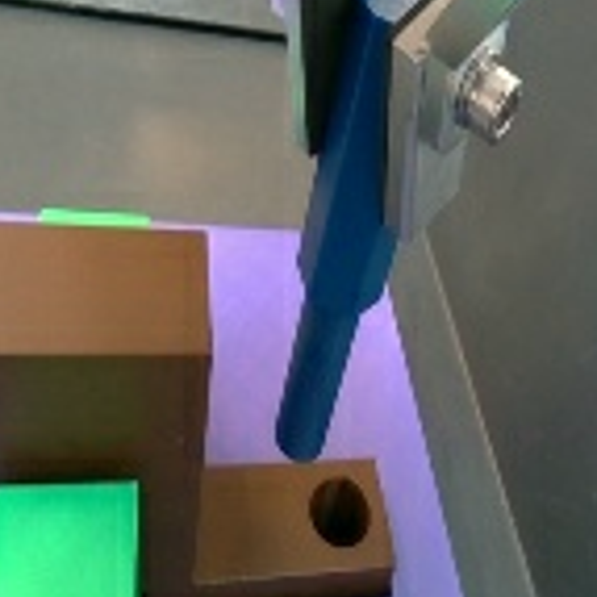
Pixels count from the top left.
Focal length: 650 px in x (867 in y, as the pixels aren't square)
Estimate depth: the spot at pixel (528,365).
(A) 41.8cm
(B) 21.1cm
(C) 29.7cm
C
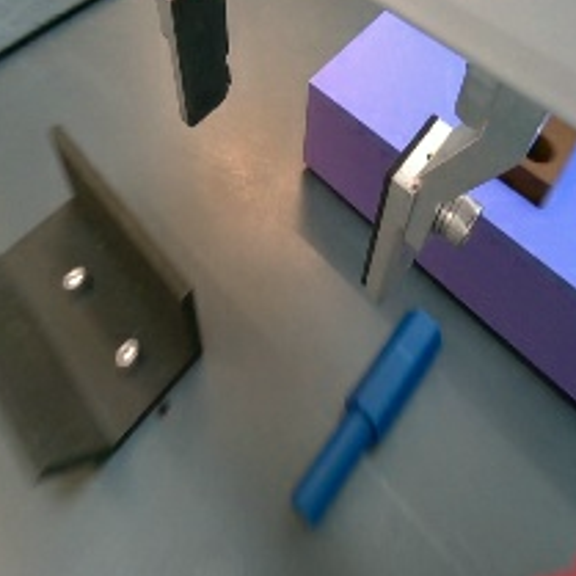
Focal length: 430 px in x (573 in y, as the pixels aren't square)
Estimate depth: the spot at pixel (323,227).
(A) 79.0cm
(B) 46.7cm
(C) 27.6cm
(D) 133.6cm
C
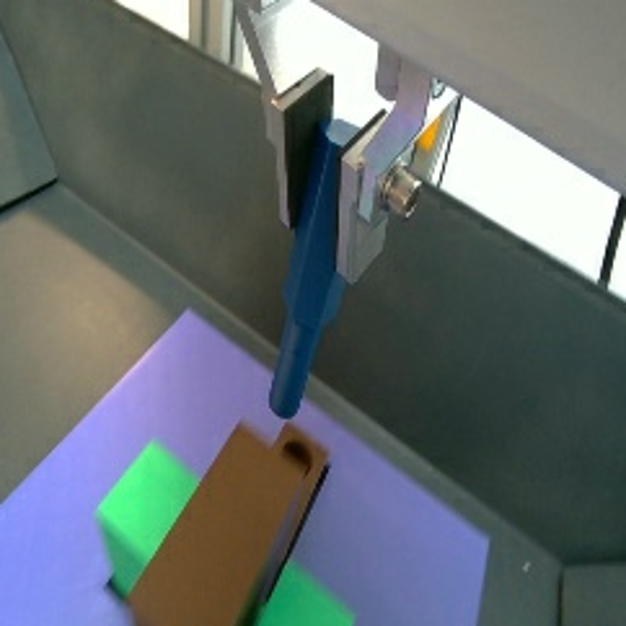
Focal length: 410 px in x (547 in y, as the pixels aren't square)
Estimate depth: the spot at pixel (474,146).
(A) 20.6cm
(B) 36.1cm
B
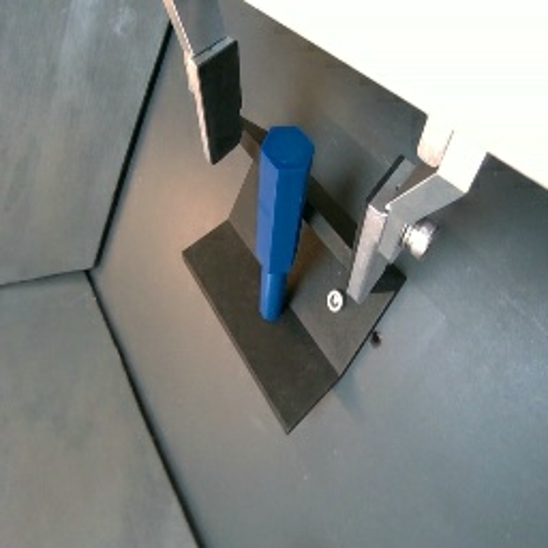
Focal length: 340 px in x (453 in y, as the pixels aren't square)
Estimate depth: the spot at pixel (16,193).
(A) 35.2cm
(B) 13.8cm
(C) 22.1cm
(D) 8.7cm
A
